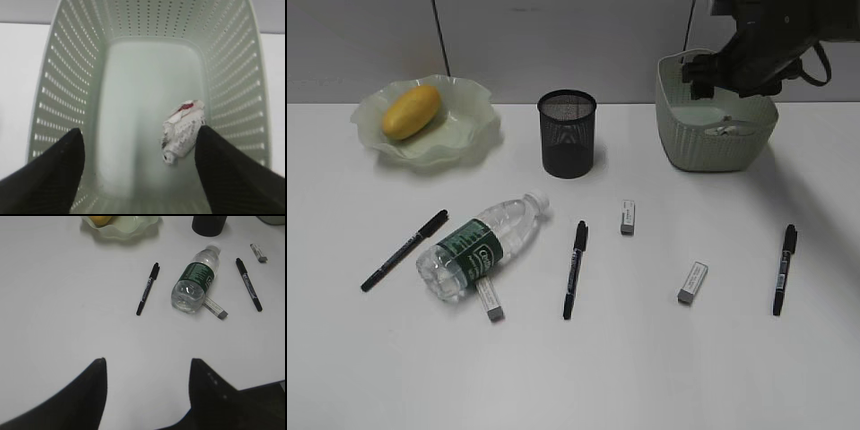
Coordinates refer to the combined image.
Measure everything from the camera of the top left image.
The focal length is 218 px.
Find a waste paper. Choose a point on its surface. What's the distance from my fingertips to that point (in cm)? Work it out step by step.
Where the fingertips would meet: pixel (141, 144), depth ≈ 12.1 cm
Waste paper: pixel (182, 131), depth ≈ 21.7 cm
Ahead = object depth − fingertip depth = 21.7 − 12.1 = 9.6 cm
Right of the fingertips ≈ 4.0 cm
Down from the fingertips ≈ 0.7 cm
Straight-line distance = √(ahead² + right² + down²) = √(9.6² + 4.0² + 0.7²) = 10.4 cm
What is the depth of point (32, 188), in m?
0.068
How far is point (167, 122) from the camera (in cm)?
22.2
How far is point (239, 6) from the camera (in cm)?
18.4
